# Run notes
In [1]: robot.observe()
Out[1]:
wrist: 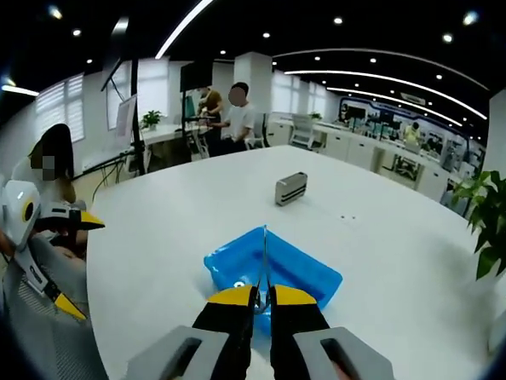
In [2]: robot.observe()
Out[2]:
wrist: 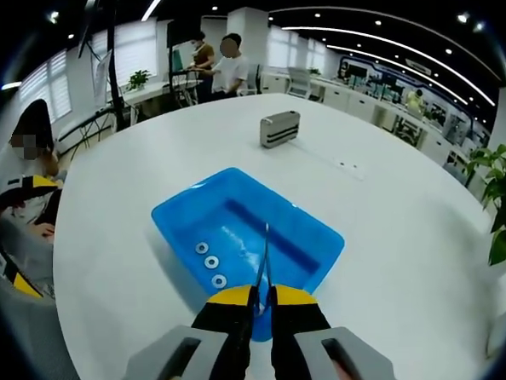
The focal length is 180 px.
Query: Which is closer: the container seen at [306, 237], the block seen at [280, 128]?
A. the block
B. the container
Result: B
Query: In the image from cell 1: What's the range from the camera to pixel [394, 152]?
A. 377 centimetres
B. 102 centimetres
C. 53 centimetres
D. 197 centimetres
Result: D
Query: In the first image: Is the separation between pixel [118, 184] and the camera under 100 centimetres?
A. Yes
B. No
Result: A
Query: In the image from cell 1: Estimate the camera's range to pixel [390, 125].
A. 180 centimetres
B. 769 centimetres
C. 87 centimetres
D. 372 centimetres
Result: D
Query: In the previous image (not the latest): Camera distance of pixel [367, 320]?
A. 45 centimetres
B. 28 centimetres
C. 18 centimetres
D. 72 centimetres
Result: C
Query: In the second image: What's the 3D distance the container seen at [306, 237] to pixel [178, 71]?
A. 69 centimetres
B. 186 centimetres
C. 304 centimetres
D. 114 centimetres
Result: B
